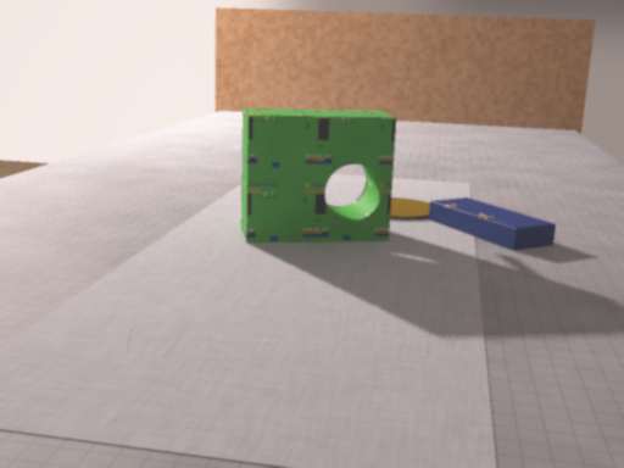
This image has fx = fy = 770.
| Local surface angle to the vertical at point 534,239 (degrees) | 0 |
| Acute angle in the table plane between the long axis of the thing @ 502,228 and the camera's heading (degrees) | 30 |
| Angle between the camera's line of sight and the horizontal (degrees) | 15 |
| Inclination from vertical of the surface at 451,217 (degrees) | 0 |
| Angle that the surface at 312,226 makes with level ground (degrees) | 90 |
